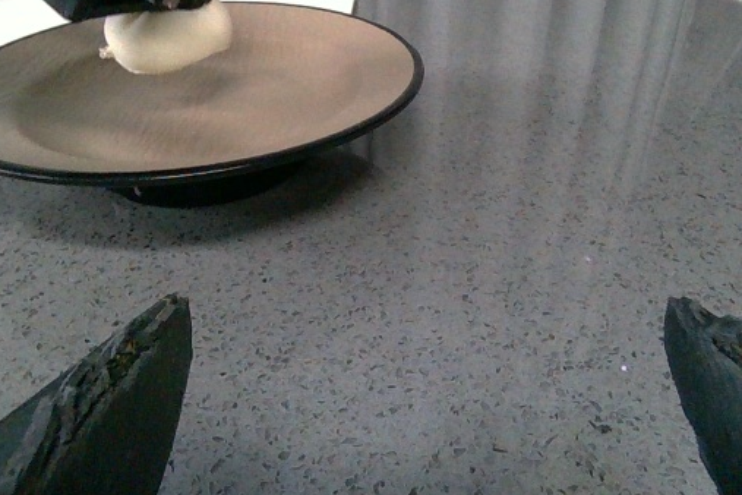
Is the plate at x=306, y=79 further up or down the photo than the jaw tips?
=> up
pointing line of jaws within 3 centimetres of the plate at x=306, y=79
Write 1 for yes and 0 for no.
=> 0
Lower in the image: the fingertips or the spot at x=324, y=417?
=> the spot at x=324, y=417
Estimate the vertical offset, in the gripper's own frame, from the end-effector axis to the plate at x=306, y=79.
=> down 4.5 centimetres
